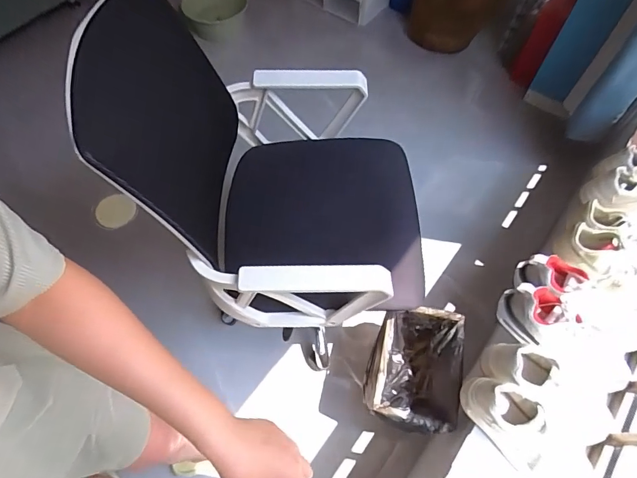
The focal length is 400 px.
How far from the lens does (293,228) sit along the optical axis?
3.488 ft

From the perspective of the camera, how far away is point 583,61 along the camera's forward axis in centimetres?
141.7

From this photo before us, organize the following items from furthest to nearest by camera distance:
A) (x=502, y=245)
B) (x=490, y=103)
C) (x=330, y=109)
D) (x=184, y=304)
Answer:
(x=490, y=103)
(x=502, y=245)
(x=184, y=304)
(x=330, y=109)

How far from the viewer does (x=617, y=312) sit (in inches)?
33.36

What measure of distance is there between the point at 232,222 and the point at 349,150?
1.230ft

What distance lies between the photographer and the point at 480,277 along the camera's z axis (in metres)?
1.33

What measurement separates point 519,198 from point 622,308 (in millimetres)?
687

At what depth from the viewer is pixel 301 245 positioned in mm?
1066

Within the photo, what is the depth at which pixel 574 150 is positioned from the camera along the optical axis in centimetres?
146.4

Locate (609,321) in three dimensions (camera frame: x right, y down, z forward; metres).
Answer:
(0.602, 0.170, 0.816)

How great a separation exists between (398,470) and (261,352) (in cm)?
52.6

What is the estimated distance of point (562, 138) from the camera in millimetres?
1503

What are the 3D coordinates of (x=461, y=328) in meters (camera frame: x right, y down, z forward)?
(0.338, 0.212, 0.934)

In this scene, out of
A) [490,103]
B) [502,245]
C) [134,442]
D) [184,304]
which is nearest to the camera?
[134,442]

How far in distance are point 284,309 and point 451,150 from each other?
115.5cm

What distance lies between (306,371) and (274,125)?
72.1cm

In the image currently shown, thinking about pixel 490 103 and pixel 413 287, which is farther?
pixel 490 103

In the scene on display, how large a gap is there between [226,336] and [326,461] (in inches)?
18.11

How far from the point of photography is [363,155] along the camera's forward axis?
1052 mm

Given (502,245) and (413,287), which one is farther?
(502,245)

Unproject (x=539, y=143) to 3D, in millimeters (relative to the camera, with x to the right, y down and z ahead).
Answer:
(875, -377, 1584)

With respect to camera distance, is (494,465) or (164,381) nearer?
(164,381)

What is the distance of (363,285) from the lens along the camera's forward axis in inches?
26.05
